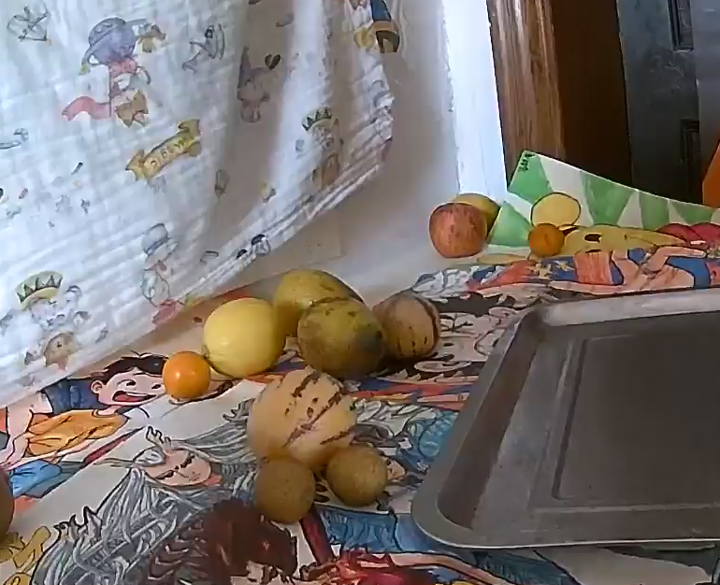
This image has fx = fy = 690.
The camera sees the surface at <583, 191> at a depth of 77 centimetres.
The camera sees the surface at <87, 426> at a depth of 45 centimetres.
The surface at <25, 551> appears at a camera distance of 29 centimetres.
